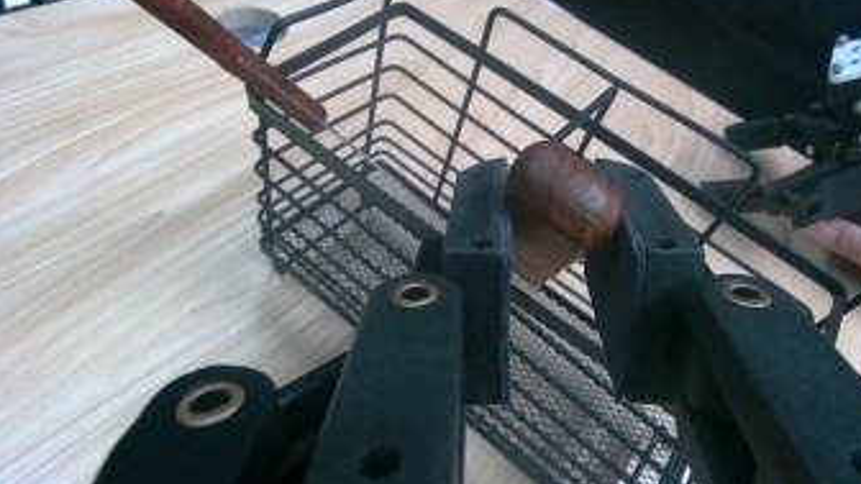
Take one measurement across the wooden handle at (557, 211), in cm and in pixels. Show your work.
Physical span ≈ 1.9 cm
Opposite edges: (522, 154), (583, 252)
Apparent span = √((583 - 522)² + (252 - 154)²) = 115 px
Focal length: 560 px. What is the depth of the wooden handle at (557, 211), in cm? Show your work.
Distance from the camera = focal length · physical span / apparent span = 560 · 1.9 / 115 = 9.3 cm
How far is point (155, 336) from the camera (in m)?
0.241
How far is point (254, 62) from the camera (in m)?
0.169
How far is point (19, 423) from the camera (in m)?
0.208
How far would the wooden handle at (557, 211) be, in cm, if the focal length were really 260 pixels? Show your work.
Distance from the camera = focal length · physical span / apparent span = 260 · 1.9 / 115 = 4.3 cm
